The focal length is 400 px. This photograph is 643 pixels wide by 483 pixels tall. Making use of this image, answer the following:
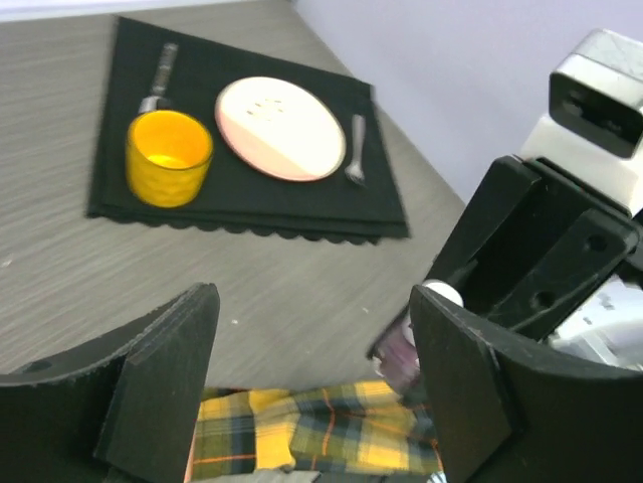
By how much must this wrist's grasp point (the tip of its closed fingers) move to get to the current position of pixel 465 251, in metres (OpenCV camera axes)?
(0.075, -0.014, 0.048)

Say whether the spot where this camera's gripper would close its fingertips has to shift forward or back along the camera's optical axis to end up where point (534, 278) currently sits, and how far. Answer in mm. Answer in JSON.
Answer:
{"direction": "forward", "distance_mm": 28}

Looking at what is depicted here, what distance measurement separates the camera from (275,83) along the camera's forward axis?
2.209 ft

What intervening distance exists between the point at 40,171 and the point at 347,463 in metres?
0.47

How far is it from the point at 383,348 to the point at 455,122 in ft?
2.19

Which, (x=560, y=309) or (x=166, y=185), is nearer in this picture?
(x=560, y=309)

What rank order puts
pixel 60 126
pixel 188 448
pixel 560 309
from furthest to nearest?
pixel 60 126, pixel 560 309, pixel 188 448

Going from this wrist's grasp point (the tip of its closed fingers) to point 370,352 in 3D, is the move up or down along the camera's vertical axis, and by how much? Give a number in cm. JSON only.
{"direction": "down", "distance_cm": 3.8}

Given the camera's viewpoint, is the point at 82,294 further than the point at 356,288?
No

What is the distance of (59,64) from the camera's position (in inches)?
20.74

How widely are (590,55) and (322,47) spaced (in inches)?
29.27

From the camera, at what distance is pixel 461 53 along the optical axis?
69.1 centimetres

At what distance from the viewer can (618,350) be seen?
28.90 inches

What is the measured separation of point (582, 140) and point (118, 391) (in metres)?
0.21

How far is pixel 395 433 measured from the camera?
436 millimetres

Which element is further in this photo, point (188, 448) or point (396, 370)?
point (396, 370)

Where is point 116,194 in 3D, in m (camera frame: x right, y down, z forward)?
(-0.244, -0.058, 0.463)

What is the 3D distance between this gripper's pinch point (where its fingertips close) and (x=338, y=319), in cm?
38.9

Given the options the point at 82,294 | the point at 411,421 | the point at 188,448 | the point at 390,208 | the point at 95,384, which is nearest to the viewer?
the point at 95,384

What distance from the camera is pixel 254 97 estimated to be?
0.64 metres

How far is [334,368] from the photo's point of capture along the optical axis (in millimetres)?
493

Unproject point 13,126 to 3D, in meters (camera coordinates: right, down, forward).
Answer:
(-0.366, -0.139, 0.462)

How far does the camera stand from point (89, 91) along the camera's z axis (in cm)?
52.8

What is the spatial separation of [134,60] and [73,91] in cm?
10.2

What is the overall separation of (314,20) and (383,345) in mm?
864

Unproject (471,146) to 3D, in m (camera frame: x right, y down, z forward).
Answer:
(0.285, -0.185, 0.750)

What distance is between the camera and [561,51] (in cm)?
59.4
